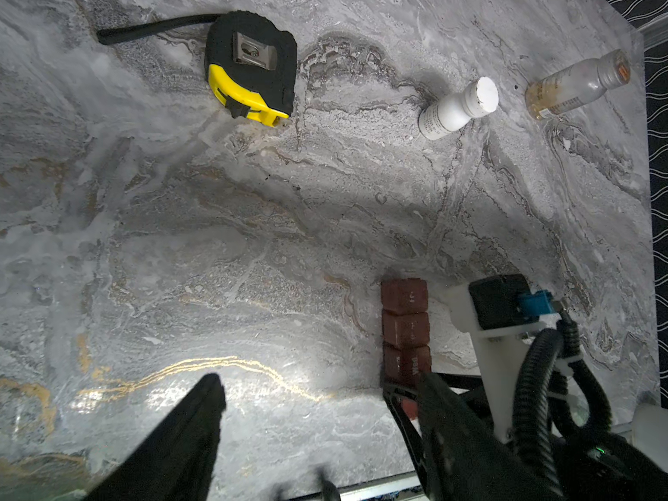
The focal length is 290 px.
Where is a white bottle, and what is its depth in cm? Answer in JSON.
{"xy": [447, 115], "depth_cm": 29.0}
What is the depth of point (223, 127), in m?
0.235
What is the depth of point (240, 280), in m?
0.231
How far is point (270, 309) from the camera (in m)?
0.240
